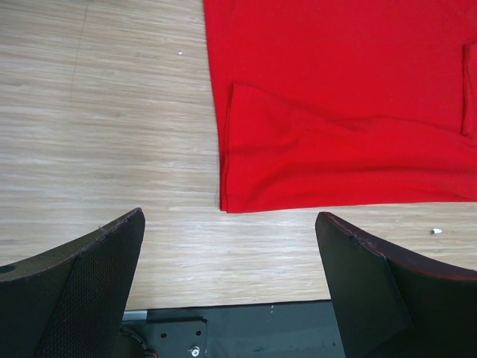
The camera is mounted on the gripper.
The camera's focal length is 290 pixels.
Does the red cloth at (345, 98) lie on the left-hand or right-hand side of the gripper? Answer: right
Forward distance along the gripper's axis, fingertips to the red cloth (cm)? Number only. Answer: 24.3
